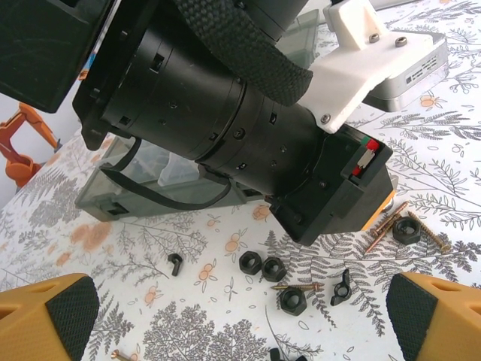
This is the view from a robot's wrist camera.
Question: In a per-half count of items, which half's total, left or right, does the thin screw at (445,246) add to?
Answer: right

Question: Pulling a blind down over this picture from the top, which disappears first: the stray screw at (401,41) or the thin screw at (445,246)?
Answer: the stray screw

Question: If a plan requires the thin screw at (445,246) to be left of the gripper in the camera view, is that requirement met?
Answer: no

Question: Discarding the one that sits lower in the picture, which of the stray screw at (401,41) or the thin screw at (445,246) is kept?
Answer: the stray screw

